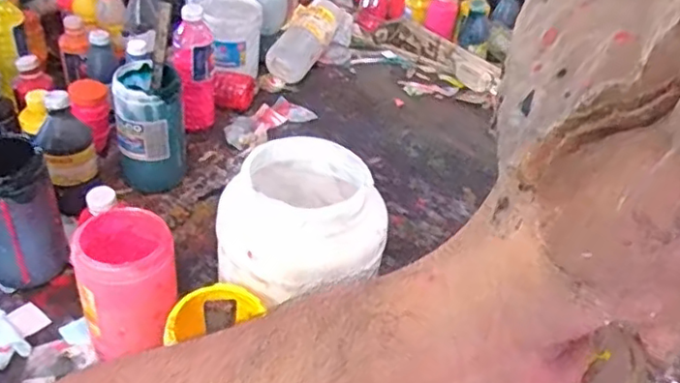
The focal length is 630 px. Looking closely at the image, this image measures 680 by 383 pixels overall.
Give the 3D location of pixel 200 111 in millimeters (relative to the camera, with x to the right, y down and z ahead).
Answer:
(-222, -128, 1004)

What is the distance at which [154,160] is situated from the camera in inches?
34.06

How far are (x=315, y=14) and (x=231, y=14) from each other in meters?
0.169

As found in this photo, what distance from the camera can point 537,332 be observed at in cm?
20.3

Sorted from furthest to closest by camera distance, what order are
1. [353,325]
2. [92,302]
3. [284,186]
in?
1. [284,186]
2. [92,302]
3. [353,325]

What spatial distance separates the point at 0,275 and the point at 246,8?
2.031 ft

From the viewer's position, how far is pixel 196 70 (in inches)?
37.29

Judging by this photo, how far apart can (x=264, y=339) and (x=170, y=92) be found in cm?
65.7

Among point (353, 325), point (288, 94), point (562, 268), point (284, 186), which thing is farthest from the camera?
point (288, 94)

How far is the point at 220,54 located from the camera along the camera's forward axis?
1091 millimetres

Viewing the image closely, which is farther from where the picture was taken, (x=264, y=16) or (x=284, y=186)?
(x=264, y=16)

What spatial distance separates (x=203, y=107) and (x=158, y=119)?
19.5 centimetres

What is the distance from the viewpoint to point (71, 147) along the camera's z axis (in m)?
0.774

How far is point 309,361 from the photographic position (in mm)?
223

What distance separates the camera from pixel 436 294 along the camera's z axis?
0.212 m

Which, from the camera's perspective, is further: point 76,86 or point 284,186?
point 76,86

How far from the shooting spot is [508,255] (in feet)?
0.660

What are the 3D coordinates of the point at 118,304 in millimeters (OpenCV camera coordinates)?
(-210, 107, 587)

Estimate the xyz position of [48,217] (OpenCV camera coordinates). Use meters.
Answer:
(-0.337, 0.030, 0.714)

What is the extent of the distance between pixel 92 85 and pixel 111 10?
0.271 metres

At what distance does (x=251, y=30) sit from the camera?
1102 millimetres

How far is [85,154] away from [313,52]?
52.1 centimetres
